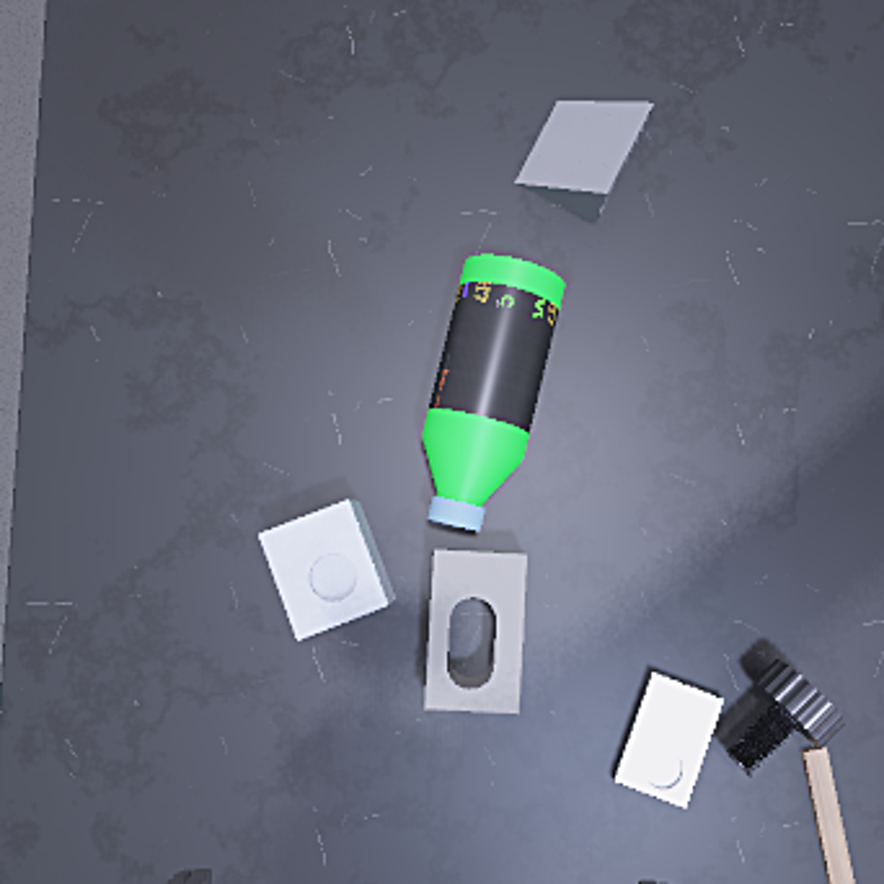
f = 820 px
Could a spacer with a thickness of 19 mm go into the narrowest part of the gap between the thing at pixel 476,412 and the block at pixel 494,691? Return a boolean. false
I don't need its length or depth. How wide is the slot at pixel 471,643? ~26 mm
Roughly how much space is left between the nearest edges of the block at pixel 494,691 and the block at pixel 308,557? ~22 mm
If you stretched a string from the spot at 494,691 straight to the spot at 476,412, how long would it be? ~151 mm
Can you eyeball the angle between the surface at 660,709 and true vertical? ~90 deg
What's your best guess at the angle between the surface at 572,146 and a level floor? ~39 deg
